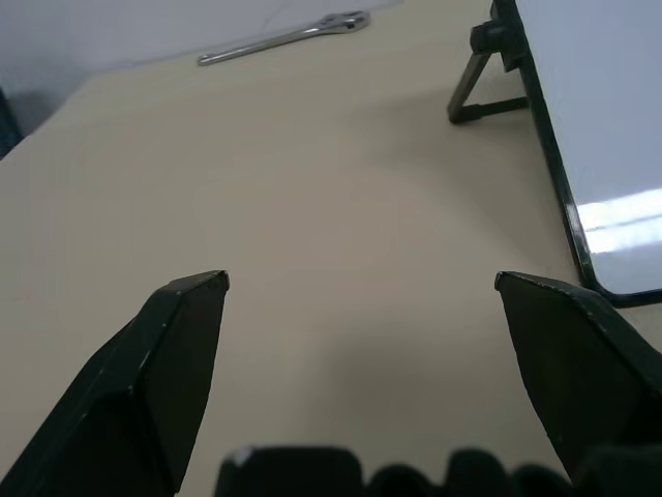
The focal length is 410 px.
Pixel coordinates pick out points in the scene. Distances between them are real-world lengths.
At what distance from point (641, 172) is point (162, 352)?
0.621 feet

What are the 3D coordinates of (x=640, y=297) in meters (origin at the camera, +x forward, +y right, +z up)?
(0.153, 0.119, -0.017)

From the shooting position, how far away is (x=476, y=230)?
0.199 m

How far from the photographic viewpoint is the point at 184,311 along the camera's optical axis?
0.074 m

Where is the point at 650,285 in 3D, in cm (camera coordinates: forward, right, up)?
(15.4, 12.3, -1.3)

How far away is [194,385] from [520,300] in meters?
0.072

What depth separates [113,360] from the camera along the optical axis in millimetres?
62

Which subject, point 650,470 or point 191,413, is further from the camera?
point 191,413

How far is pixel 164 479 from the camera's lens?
0.067 metres

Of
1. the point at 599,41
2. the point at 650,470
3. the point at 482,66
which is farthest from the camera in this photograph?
the point at 482,66

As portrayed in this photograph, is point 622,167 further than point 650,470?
Yes

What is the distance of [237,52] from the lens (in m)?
0.498

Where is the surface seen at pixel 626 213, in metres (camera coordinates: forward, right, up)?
(0.161, 0.119, 0.015)

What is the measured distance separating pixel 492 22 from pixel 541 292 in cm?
15.3

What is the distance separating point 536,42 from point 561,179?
6.6cm

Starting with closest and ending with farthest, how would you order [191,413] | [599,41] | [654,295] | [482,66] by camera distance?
1. [191,413]
2. [654,295]
3. [599,41]
4. [482,66]

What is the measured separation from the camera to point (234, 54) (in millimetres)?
500

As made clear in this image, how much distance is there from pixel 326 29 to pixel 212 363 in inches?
18.78

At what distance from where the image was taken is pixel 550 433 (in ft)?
0.257

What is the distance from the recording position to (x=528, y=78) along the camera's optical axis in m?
0.179

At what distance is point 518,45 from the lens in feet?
0.590

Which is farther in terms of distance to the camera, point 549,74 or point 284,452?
point 549,74

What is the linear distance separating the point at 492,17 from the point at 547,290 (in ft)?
0.550
